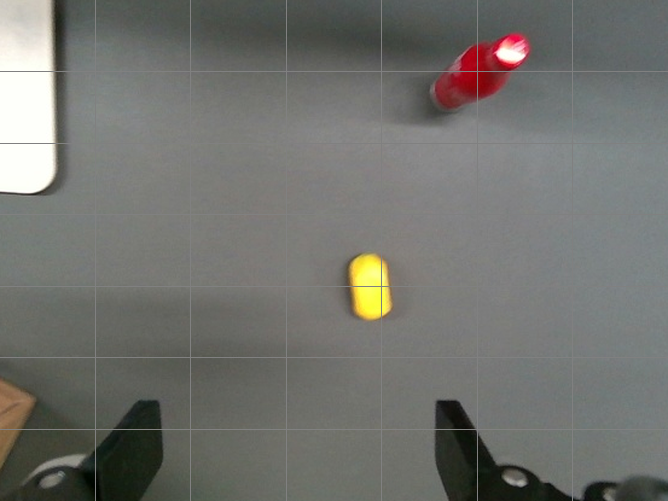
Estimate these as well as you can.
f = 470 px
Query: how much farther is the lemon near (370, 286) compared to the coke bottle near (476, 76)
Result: 4.6 inches
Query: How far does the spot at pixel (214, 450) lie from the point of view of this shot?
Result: 24.7 inches
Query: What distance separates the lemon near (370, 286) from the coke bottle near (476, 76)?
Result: 10.0 inches
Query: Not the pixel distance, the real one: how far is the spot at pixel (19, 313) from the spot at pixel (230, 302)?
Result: 10.8 inches
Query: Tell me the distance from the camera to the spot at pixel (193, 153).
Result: 22.4 inches
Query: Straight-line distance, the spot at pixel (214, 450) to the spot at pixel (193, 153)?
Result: 15.6 inches
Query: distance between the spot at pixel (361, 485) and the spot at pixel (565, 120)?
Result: 21.7 inches
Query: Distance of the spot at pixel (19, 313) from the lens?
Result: 23.2 inches
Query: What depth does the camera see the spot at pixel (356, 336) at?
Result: 24.0 inches
